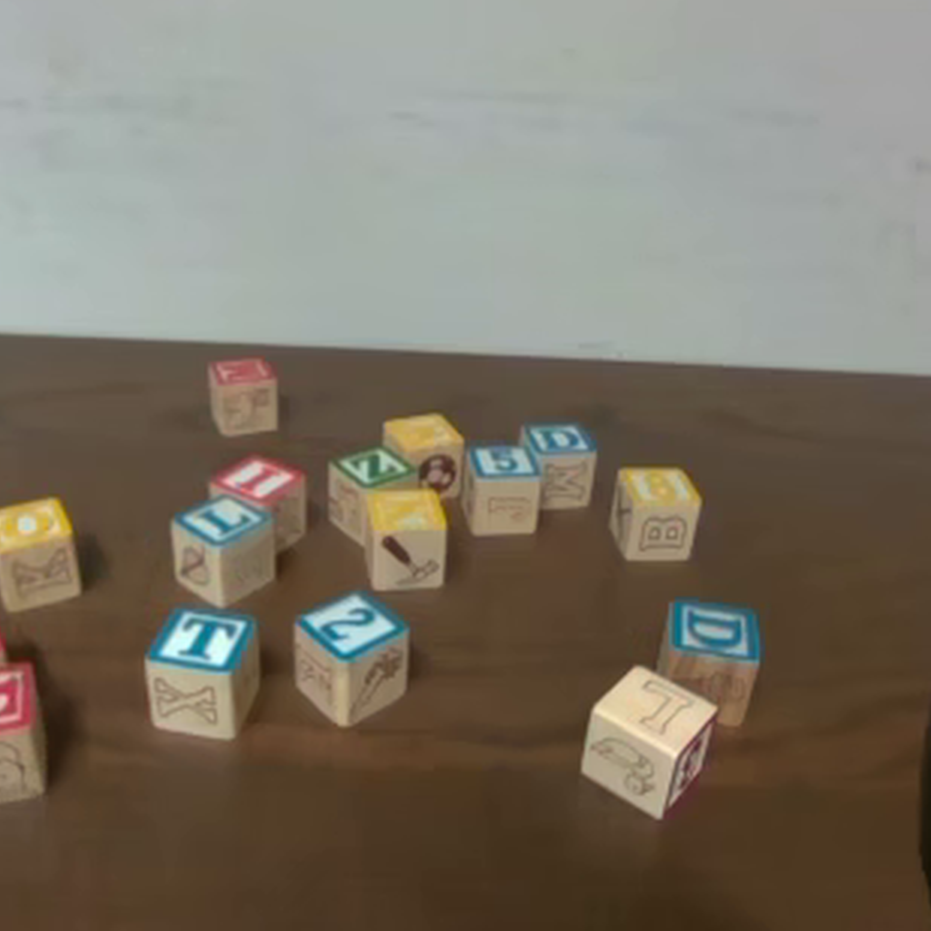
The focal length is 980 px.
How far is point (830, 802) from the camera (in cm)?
32.2
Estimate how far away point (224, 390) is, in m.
0.503
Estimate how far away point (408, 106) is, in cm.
55.3
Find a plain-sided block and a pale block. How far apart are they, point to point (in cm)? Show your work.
Plain-sided block: at (203, 658), depth ≈ 31.9 cm
Pale block: at (652, 724), depth ≈ 30.4 cm
Difference in the image plane ≈ 14.4 cm
Depth difference = 31.9 − 30.4 = 1.5 cm
Total distance = √(difference in the image plane² + depth difference²) = √(14.4² + 1.5²) = 14.5 cm
